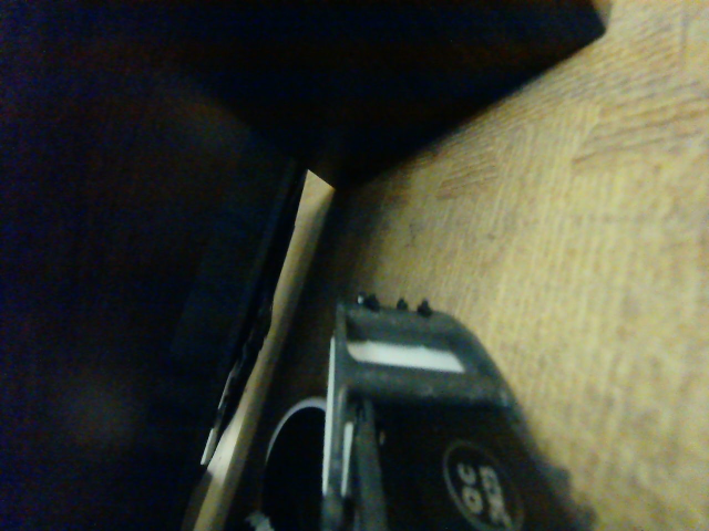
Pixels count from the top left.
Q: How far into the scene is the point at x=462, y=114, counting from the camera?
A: 5.4 inches.
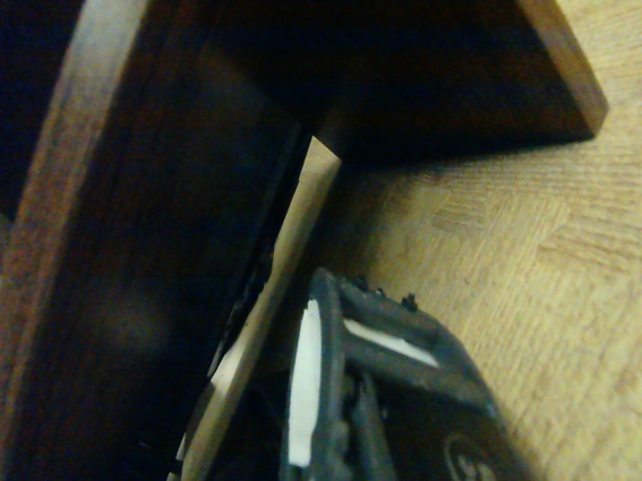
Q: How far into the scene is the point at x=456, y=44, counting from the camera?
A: 3.9 inches.
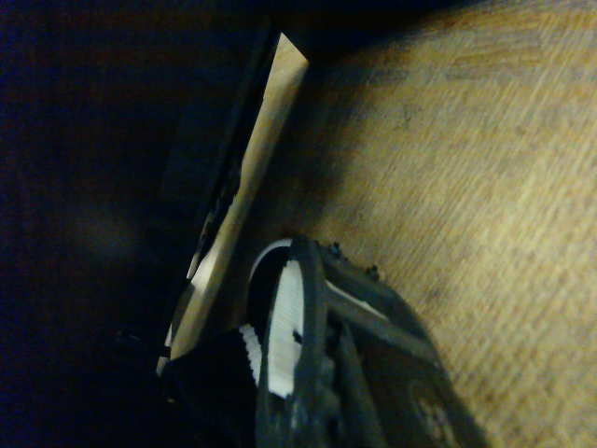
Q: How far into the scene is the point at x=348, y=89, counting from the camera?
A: 6.7 inches.
